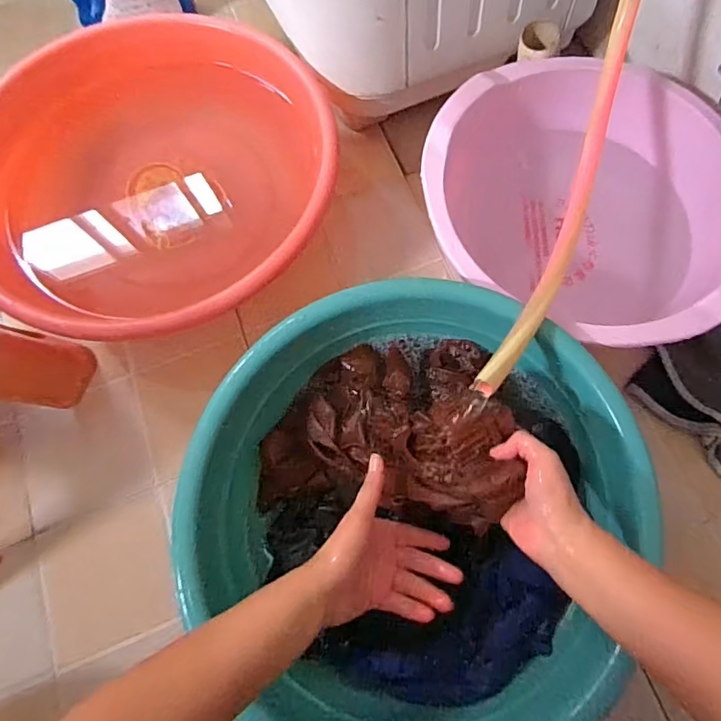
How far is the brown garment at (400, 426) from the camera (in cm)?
50.8
